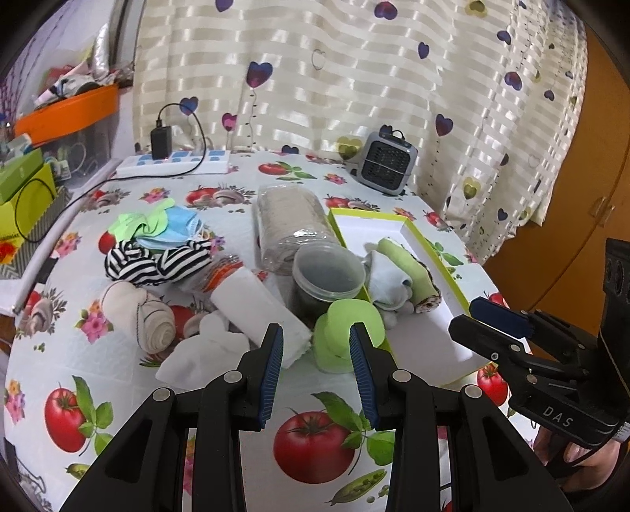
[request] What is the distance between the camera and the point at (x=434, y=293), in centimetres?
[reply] The point at (x=434, y=293) sits about 26.3 centimetres away.
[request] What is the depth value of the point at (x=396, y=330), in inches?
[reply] It's about 10.4 inches away.
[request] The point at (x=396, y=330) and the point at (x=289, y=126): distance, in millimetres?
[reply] That's roughly 510 millimetres.
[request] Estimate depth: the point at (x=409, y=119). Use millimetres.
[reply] Close to 545 millimetres.
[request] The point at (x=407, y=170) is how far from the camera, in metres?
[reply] Approximately 0.483 metres.
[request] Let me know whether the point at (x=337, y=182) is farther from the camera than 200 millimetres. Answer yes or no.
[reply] yes
